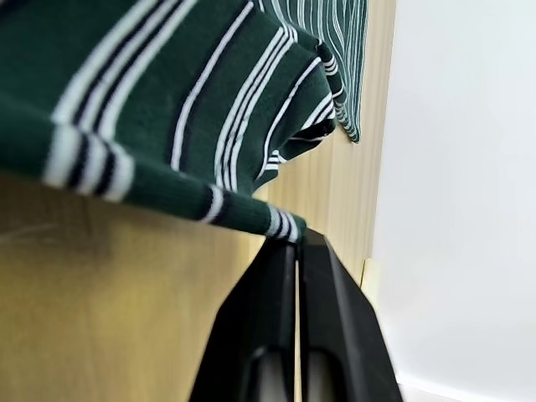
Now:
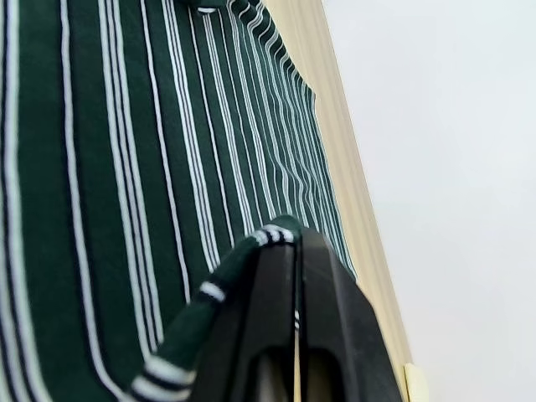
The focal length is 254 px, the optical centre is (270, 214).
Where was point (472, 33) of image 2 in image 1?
out of view
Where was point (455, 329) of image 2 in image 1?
[420, 237]
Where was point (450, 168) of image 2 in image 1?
[492, 73]
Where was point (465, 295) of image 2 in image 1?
[444, 209]
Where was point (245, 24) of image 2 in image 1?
out of view
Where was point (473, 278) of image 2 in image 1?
[460, 195]
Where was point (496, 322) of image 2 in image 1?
[461, 239]
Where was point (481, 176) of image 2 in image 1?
[519, 90]
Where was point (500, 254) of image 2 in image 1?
[497, 177]
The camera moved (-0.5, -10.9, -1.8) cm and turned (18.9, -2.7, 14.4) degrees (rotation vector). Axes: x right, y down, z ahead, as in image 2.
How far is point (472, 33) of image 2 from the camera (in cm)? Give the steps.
In image 1: out of view, so can't triangulate
Depth by eye ≈ 55.7 cm
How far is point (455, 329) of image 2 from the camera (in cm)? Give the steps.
In image 1: (420, 237)
Lens distortion: small
Without the rotation = (420, 237) rotated by (-18.9, 2.7, -14.4) degrees = (459, 283)
Shift in y = 283 − 329 = -46 px
Pixels from centre = 283 − 214 = 69 px
Depth = (focal length × move down − pixels from centre × move ahead) ÷ shift = (254 × (-10.9) − 69 × (-1.8)) ÷ (-46) = (-2768.6 − (-124.2)) ÷ (-46) = -2644.4 ÷ (-46) = 57.5 cm
